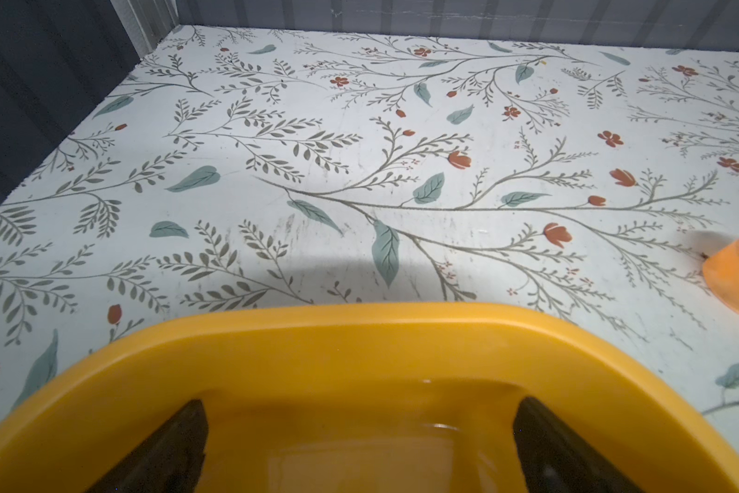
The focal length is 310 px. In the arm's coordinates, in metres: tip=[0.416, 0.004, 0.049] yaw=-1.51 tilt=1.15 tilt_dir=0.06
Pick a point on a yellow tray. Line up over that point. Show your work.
Yellow tray: at (361, 433)
Going straight down, the gripper lands at: (358, 436)
Error right in the picture: about 0.001 m
Error up in the picture: about 0.001 m
Picture right, in the arm's axes = (cos(yaw), sin(yaw)) = (cos(-1.51), sin(-1.51)) = (0.061, -0.998)
Picture up, in the arm's axes = (-sin(yaw), cos(yaw)) = (0.998, 0.061)
Move = error right * picture right + error up * picture up = 0.001 * (0.061, -0.998) + 0.001 * (0.998, 0.061) = (0.001, -0.001) m
Target = tip + move = (0.416, 0.004) + (0.001, -0.001) = (0.417, 0.003) m
Length of the move = sqrt(0.001^2 + (-0.001)^2) = 0.001 m
Lined up to begin with (within 0.02 m)? 0.001 < 0.02, so yes
